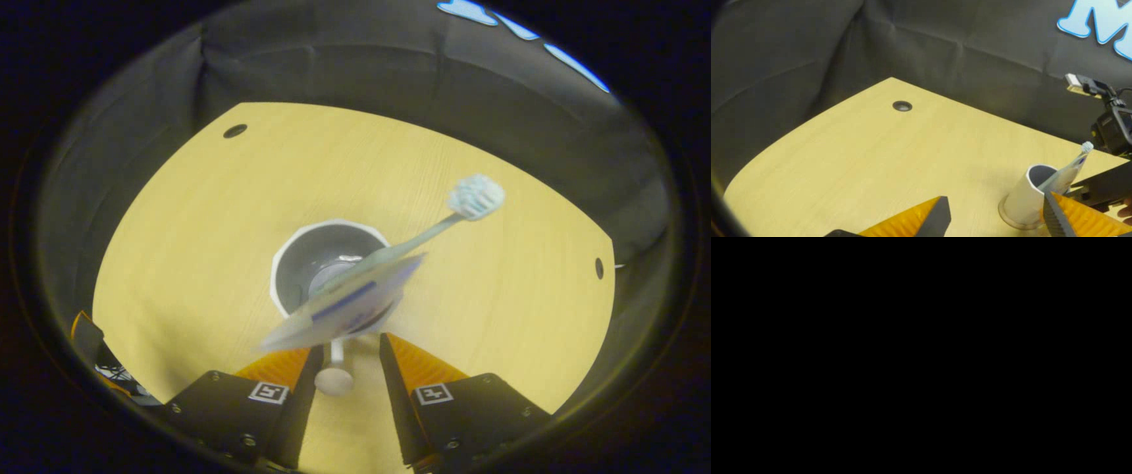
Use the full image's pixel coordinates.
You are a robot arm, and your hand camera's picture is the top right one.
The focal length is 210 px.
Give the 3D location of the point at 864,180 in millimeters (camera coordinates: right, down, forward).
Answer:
(-126, 137, 384)

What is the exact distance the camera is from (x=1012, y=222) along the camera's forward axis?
0.316m

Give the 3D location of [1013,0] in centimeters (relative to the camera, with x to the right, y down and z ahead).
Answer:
(30.3, -51.4, 58.4)

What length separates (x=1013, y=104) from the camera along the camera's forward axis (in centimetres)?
77.3

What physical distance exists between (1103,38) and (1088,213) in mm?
799

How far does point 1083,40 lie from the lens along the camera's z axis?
520 mm

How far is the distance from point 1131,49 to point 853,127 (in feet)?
3.346

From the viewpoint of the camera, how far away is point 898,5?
0.787 meters

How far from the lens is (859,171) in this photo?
40.5 centimetres

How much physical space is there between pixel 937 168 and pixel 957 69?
0.521 m

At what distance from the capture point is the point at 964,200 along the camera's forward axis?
0.375 metres

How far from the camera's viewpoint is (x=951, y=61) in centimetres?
80.6

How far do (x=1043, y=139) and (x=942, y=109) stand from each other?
39.2cm

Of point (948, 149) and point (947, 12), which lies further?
point (947, 12)

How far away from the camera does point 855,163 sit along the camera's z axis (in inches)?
16.48

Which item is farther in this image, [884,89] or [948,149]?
[884,89]
